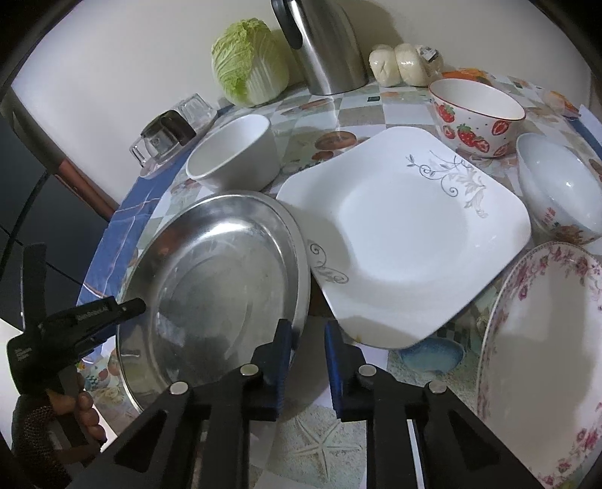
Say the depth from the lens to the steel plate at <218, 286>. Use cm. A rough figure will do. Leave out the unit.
21
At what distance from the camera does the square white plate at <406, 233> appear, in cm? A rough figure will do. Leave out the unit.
16
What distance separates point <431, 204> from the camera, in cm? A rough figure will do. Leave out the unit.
16
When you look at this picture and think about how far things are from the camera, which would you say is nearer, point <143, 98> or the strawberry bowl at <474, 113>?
strawberry bowl at <474, 113>
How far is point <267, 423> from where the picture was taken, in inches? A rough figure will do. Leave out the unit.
5
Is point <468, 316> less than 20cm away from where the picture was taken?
Yes
